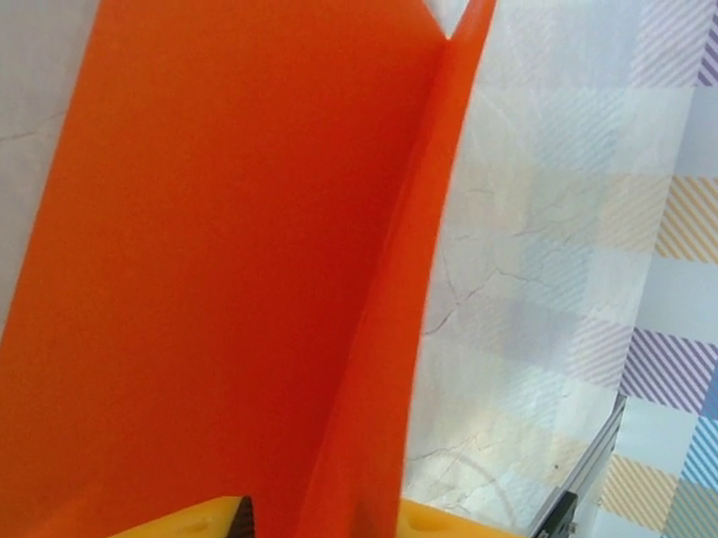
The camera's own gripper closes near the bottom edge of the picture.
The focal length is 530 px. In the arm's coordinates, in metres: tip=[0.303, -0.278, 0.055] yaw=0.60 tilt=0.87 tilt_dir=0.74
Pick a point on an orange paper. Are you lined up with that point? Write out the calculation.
Orange paper: pixel (211, 338)
Spot straight below the gripper: (179, 448)
Gap right in the picture ≈ 0.010 m
Gap up in the picture ≈ 0.022 m
Picture right, in the arm's axes = (cos(yaw), sin(yaw)) = (cos(0.60), sin(0.60)) = (0.825, 0.565)
Picture up, in the arm's axes = (-sin(yaw), cos(yaw)) = (-0.565, 0.825)
Move = gap right × picture right + gap up × picture up = 0.010 × (0.825, 0.565) + 0.022 × (-0.565, 0.825) = (-0.004, 0.024) m
New position = tip + move = (0.303, -0.278) + (-0.004, 0.024) = (0.299, -0.254) m
Length of the move = √((-0.004)² + 0.024²) = 0.024 m
Lined up (within 0.02 m)? 0.024 ≥ 0.02, so no
